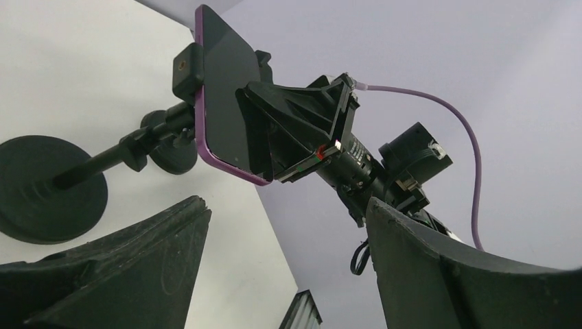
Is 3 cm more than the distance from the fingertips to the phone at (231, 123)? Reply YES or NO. NO
